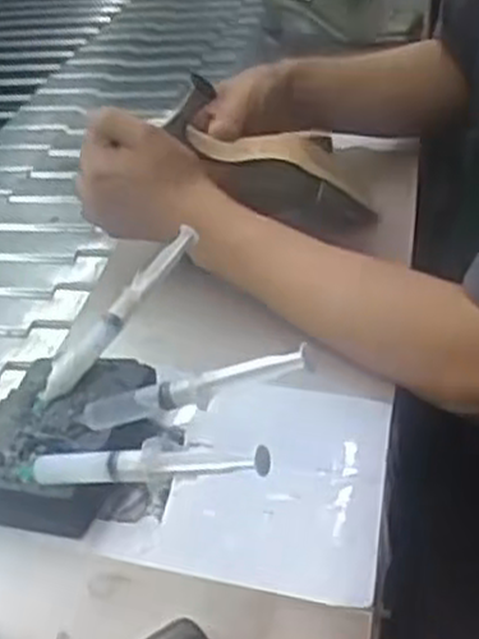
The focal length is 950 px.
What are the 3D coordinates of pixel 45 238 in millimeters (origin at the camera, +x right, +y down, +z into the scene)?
(-207, -86, 998)

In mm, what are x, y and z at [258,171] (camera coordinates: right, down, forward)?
(15, -118, 762)

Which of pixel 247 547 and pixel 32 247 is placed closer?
pixel 247 547

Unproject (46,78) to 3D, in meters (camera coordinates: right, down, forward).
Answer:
(-0.308, -0.384, 1.494)

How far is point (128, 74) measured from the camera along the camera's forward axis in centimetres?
144.3

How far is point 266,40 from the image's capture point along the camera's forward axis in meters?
1.396

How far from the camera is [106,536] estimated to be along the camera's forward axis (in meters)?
0.544

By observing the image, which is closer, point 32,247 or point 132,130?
point 132,130

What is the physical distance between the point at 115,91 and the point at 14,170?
32.1 cm

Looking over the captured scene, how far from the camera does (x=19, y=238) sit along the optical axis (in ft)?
3.304

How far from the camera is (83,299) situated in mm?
861

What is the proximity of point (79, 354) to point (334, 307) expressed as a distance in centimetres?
17.2

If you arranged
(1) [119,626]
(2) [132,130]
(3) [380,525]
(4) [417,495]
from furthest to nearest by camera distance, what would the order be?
(4) [417,495] → (2) [132,130] → (3) [380,525] → (1) [119,626]

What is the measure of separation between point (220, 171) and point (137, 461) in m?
0.318

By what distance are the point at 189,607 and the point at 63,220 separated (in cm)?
59.9

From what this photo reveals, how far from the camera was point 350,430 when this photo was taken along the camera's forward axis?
2.018ft

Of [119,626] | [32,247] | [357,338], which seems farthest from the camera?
[32,247]

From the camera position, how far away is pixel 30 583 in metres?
0.521

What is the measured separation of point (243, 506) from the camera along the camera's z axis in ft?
1.831

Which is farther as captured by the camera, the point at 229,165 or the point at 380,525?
the point at 229,165

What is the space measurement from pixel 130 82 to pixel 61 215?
464 millimetres

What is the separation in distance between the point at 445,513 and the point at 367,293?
25.6cm

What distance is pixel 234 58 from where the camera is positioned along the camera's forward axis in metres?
1.437
